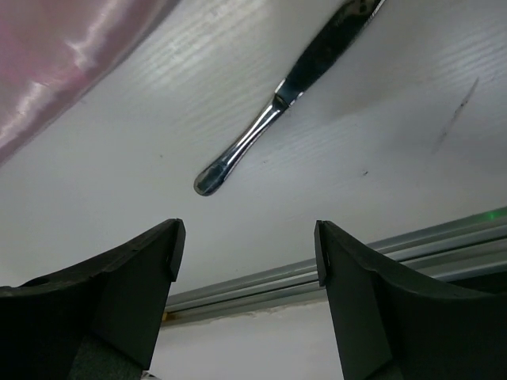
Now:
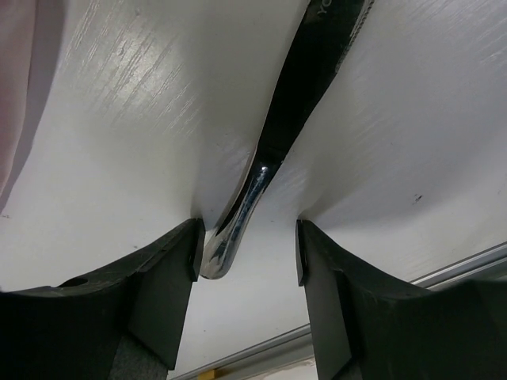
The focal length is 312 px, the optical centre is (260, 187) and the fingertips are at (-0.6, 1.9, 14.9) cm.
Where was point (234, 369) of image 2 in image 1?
[185, 314]
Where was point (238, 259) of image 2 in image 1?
[227, 185]
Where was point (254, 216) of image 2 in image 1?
[252, 149]
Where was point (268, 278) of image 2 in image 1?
[244, 212]
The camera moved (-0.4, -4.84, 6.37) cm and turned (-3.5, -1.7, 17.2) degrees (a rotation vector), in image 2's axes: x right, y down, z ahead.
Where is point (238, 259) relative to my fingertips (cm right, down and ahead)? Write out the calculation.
Match in image 1: (227, 185)
Lens distortion: small
With the camera's turn undone = (227, 185) rotated by (3.5, 1.7, -17.2) degrees = (234, 175)
Shift in y = 175 − 259 = -84 px
Pixels from centre = 175 − 187 = -12 px
Depth = (focal length × move down − pixels from centre × move ahead) ÷ shift = (312 × (-4.84) − (-12) × 6.37) ÷ (-84) = (-1510.08 − (-76.44)) ÷ (-84) = -1433.64 ÷ (-84) = 17.1 cm
Right of the camera = (x − centre x) × depth ÷ focal length = (238 − 260) × 17.1 ÷ 312 = -1.2 cm
Down from the camera = (y − centre y) × depth ÷ focal length = (259 − 187) × 17.1 ÷ 312 = 3.9 cm
From the fingertips = (right, down, depth) − fingertips = (-1.2, 3.9, 17.1) − (-0.6, 1.9, 14.9) = (-0.6, 2.0, 2.2) cm
Would closing now pinch that exact spot? no
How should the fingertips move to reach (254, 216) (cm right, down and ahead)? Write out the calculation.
Match in image 1: (252, 149)
Lens distortion: small
With the camera's turn undone = (252, 149) rotated by (3.5, 1.7, -17.2) degrees = (247, 133)
Shift in y = 133 − 216 = -83 px
Pixels from centre = 133 − 187 = -54 px
Depth = (focal length × move down − pixels from centre × move ahead) ÷ shift = (312 × (-4.84) − (-54) × 6.37) ÷ (-83) = (-1510.08 − (-343.98)) ÷ (-83) = -1166.1 ÷ (-83) = 14.0 cm
Right of the camera = (x − centre x) × depth ÷ focal length = (254 − 260) × 14.0 ÷ 312 = -0.3 cm
Down from the camera = (y − centre y) × depth ÷ focal length = (216 − 187) × 14.0 ÷ 312 = 1.3 cm
From the fingertips = (right, down, depth) − fingertips = (-0.3, 1.3, 14.0) − (-0.6, 1.9, 14.9) = (0.3, -0.6, -0.9) cm
Would closing now pinch that exact spot? maybe
